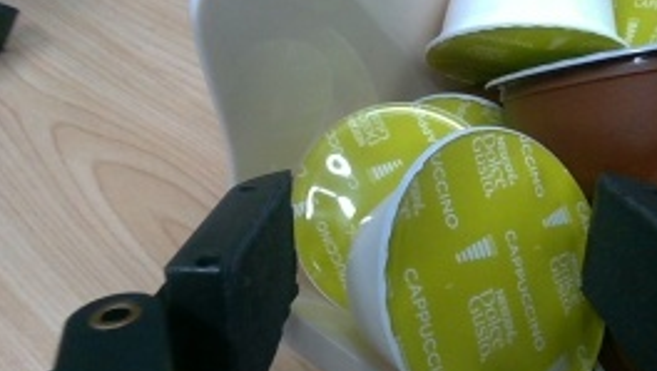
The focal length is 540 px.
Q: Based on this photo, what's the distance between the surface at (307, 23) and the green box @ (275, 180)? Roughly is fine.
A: Green box not visible
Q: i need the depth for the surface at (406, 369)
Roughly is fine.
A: About 9 cm
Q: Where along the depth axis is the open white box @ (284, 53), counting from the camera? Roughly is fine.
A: About 11 cm
